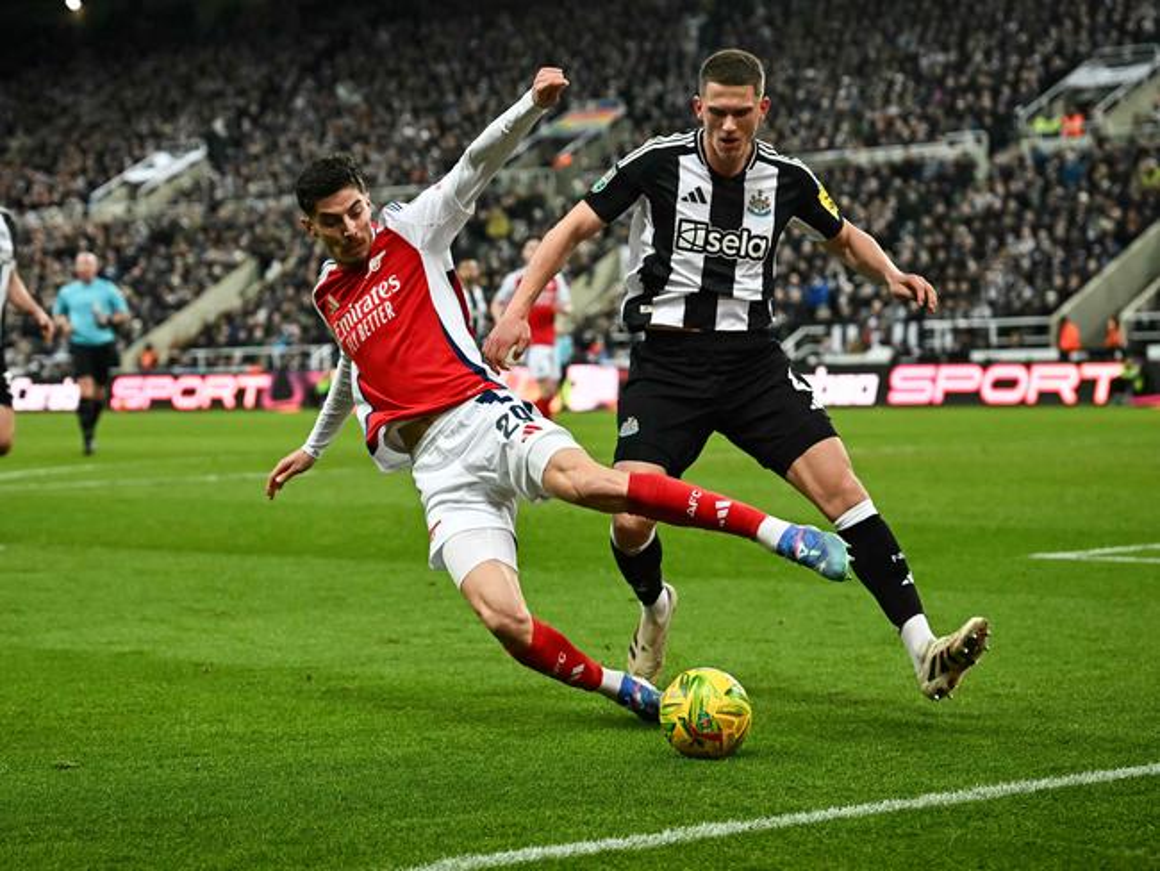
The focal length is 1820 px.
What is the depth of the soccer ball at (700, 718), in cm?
546.1
